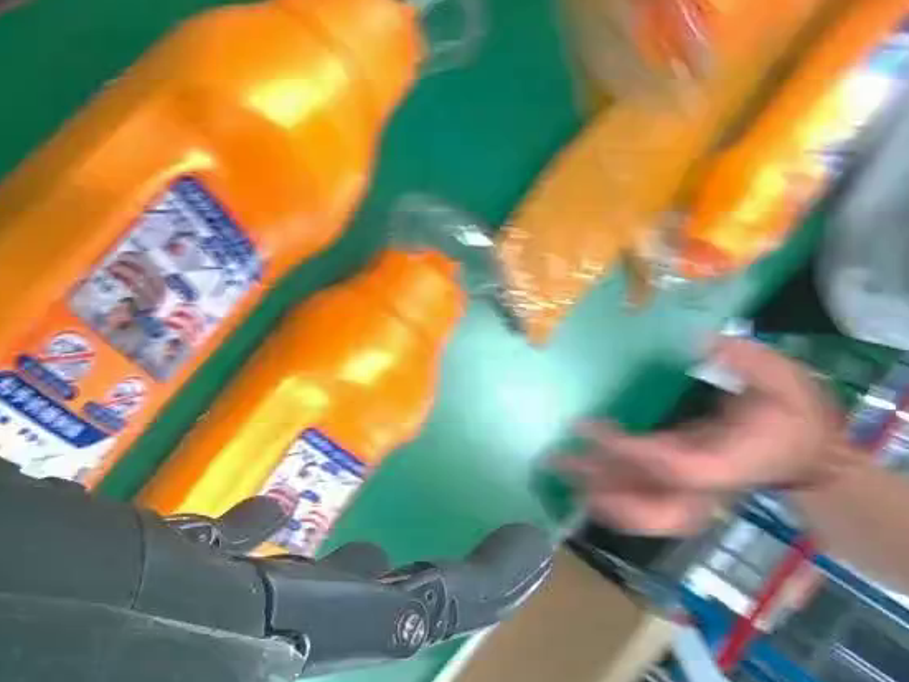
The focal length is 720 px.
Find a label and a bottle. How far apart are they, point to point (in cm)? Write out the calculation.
Label: at (317, 478), depth ≈ 32.1 cm
Bottle: at (365, 365), depth ≈ 31.5 cm
Offset in the image plane ≈ 5.5 cm
Depth offset = 32.1 - 31.5 = 0.6 cm
Total distance = √(offset in the image plane² + depth offset²) = √(5.5² + 0.6²) = 5.5 cm
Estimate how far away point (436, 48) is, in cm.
31.2
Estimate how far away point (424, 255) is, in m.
0.346
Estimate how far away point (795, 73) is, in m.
0.511
